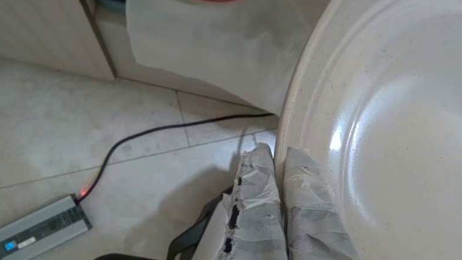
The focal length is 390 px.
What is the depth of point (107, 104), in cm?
101.8
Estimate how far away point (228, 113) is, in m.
1.086
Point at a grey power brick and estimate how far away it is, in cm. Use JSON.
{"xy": [55, 224], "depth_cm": 96.6}
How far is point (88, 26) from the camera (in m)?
0.599
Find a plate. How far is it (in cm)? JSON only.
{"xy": [455, 101], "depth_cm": 17.0}
